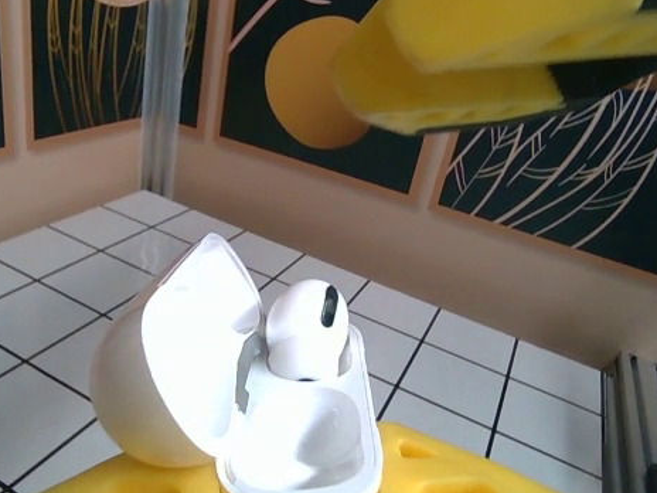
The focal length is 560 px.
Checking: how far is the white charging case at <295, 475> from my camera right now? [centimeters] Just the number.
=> 7.1
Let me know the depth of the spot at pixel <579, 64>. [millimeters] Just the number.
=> 151
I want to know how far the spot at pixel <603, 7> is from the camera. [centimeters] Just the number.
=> 8.8
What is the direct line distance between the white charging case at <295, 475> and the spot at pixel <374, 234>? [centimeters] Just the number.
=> 75.3
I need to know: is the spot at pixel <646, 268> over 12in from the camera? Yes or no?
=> yes
